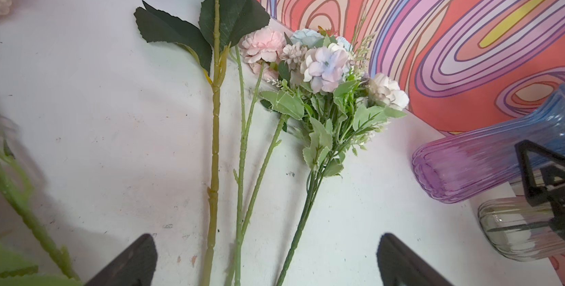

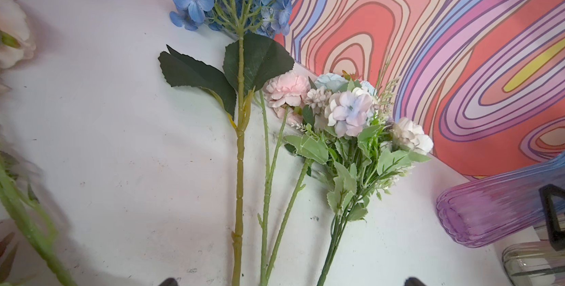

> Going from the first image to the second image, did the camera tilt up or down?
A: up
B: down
A
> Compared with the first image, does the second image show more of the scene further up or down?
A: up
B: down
A
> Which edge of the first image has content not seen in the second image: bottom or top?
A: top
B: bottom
B
